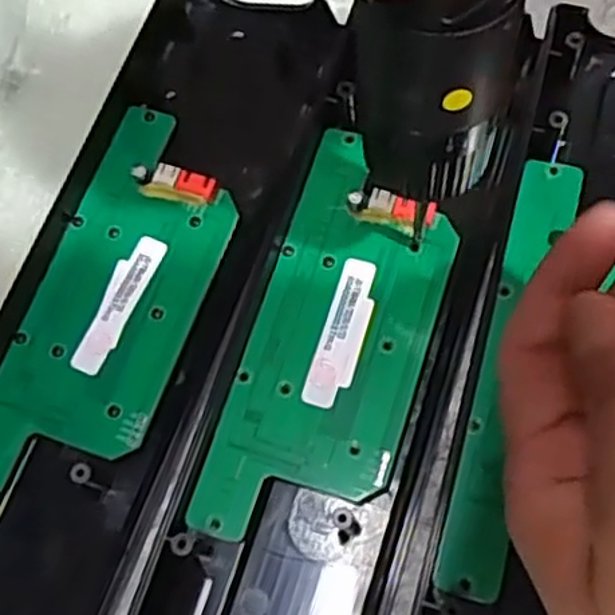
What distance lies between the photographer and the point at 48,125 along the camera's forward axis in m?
0.312

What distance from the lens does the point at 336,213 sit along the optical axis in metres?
0.272

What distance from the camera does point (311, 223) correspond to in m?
0.273

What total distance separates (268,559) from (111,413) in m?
0.067

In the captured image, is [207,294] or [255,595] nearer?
[255,595]

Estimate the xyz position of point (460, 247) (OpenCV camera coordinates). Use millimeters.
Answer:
(49, -19, 267)

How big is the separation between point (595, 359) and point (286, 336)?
11.1cm

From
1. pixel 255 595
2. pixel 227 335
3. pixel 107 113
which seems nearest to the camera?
pixel 255 595

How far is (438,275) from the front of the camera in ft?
0.870

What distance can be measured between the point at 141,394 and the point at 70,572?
0.059 meters

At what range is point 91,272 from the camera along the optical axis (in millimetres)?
279

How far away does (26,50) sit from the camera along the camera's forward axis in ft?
1.068

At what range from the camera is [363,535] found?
0.246m

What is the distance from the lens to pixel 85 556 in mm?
258

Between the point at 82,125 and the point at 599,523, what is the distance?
0.234 m

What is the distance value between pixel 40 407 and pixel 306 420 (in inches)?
3.35

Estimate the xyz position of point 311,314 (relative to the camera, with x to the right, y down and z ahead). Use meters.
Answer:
(0.001, 0.002, 0.265)

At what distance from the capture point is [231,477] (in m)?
0.250

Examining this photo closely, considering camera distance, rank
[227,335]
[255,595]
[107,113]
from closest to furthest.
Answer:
[255,595], [227,335], [107,113]

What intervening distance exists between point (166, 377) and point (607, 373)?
142 millimetres

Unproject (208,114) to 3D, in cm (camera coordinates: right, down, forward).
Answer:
(-3.5, -6.9, 29.9)

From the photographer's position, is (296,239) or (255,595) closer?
(255,595)

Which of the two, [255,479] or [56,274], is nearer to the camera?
[255,479]
